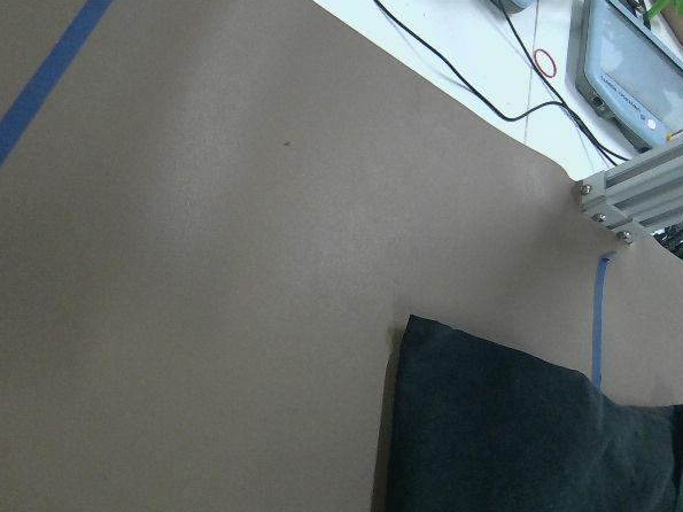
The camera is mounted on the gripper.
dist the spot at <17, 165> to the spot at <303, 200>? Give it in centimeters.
14.2 centimeters
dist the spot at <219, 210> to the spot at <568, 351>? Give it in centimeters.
26.8 centimeters
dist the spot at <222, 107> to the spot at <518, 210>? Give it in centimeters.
23.2 centimeters
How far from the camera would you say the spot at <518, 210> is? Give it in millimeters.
405 millimeters
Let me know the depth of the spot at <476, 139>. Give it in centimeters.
40.6 centimeters
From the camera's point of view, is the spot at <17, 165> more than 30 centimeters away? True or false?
false
